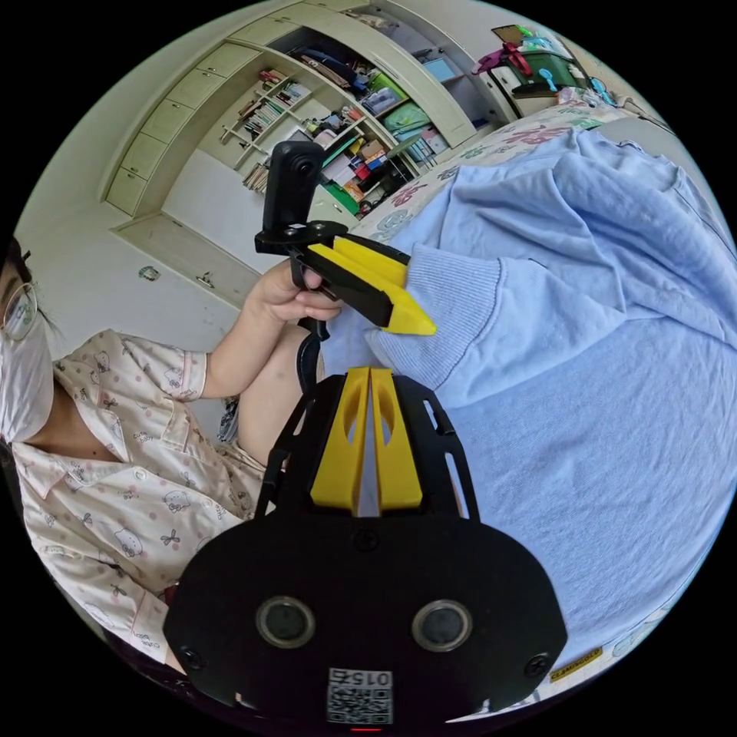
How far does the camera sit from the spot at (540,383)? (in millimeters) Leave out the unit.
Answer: 194
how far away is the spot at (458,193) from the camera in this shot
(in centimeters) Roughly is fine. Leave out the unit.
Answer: 42
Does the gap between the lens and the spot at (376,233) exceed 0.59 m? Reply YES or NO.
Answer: YES.
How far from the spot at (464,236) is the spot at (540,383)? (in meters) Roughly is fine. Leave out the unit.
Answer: 0.33
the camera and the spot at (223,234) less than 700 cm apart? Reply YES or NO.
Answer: YES.
